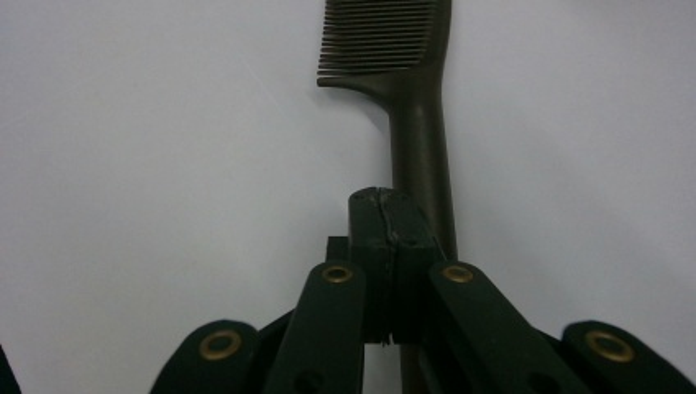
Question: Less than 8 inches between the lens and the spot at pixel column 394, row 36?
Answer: Yep

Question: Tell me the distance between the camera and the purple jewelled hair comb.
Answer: Not visible

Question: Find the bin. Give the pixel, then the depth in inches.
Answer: Not found

